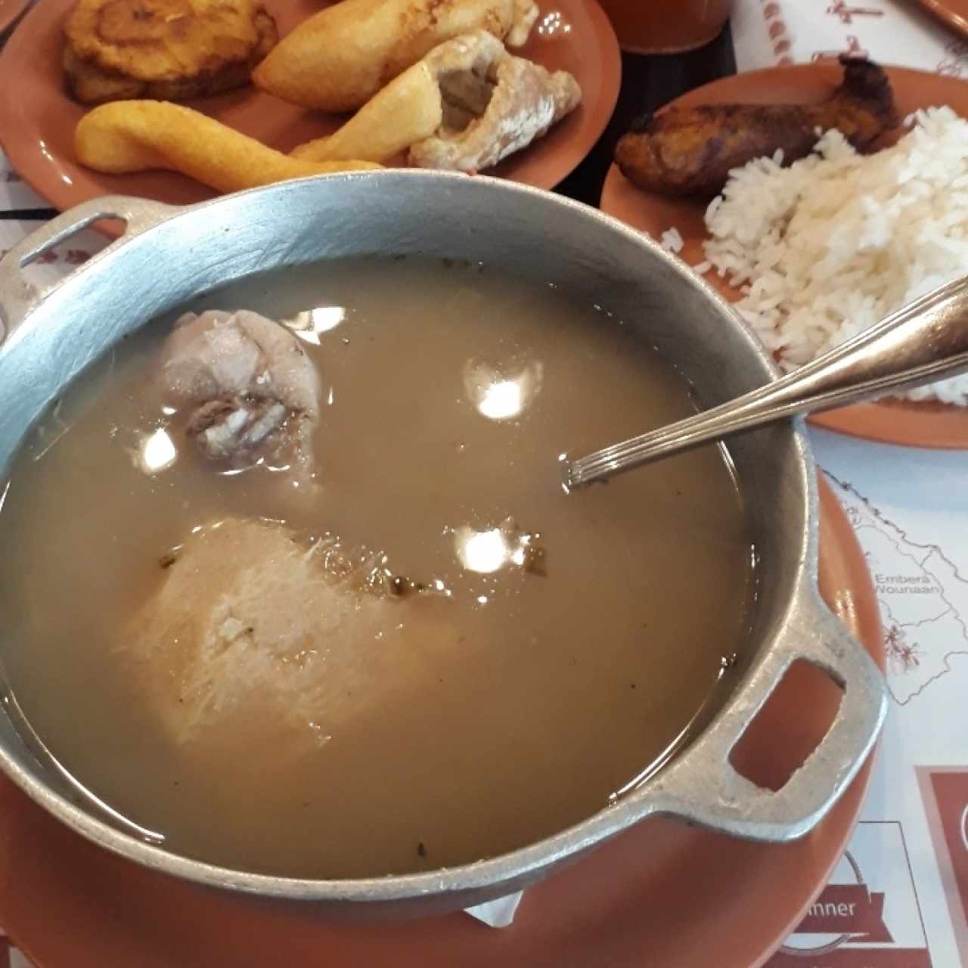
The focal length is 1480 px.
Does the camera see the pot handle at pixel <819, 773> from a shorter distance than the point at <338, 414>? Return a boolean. True
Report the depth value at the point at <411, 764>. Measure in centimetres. 37.4 cm.
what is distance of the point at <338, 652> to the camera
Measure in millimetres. 385 mm.
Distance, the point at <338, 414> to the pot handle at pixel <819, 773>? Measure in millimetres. 170 mm.
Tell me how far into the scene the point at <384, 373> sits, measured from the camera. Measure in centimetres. 42.8 cm.
